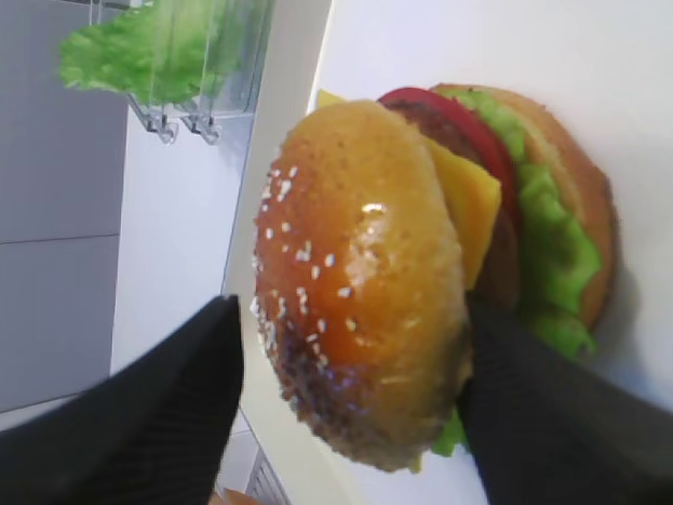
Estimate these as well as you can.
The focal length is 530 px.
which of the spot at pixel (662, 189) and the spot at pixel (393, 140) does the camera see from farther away the spot at pixel (662, 189)
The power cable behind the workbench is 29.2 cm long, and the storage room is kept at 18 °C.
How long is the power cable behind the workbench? 29.2 cm
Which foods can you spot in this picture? sesame bun, cheese, tomato, patty, lettuce
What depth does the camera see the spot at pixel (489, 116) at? around 5.9 inches
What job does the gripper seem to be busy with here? assembling a burger
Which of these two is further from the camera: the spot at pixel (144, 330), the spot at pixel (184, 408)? the spot at pixel (144, 330)
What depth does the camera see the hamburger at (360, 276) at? around 3.8 inches
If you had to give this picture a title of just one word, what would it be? Hamburger
